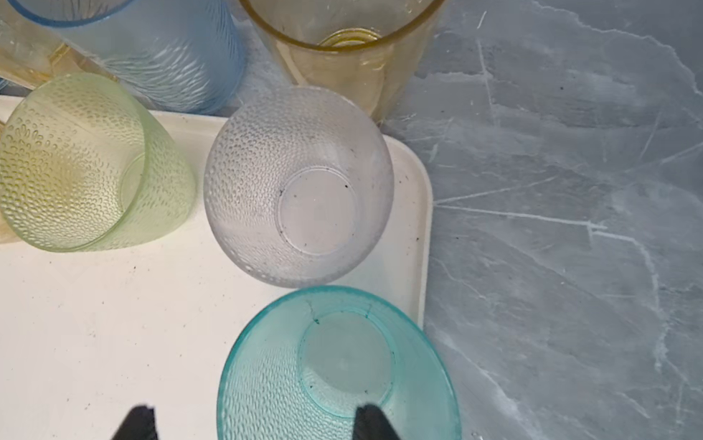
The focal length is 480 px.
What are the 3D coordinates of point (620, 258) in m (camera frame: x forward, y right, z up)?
(0.287, 0.136, -0.016)

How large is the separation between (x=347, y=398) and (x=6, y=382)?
24.0cm

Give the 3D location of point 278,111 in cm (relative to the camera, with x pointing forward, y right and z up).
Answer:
(20.4, -3.3, 4.4)

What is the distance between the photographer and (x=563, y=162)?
0.960 feet

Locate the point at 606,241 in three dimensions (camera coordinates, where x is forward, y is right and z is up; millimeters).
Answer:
(288, 130, -8)

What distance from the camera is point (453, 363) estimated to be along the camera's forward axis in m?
0.284

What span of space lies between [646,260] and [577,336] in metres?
0.052

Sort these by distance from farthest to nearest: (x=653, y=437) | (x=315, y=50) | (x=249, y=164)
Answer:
(x=653, y=437) → (x=249, y=164) → (x=315, y=50)

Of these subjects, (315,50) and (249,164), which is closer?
(315,50)

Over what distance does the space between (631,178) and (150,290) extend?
0.912ft

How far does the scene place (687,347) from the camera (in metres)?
0.283

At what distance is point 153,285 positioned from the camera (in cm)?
28.7

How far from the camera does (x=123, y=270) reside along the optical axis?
11.36 inches

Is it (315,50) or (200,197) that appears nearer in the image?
(315,50)

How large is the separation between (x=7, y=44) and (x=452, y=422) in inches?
9.52

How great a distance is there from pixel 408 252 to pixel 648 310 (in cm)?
11.9

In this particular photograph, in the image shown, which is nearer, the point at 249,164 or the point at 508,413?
the point at 249,164

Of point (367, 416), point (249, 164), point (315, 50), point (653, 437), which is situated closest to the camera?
point (367, 416)

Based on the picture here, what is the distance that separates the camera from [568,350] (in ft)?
0.930

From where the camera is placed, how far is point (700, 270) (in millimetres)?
286

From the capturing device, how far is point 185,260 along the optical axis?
288 millimetres

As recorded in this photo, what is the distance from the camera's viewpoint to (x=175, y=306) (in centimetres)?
28.6

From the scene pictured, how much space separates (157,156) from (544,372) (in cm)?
22.1
